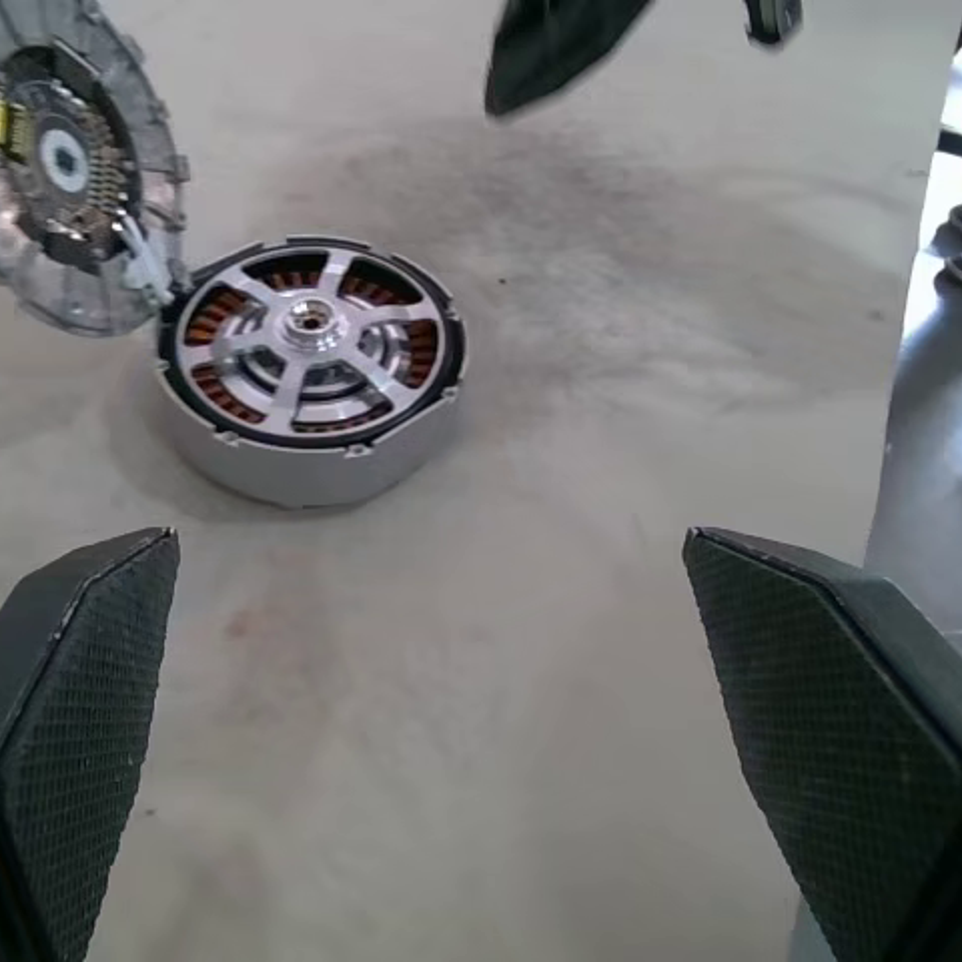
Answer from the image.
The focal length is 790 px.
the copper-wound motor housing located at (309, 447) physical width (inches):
3.4
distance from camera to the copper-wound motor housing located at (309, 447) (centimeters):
21.3
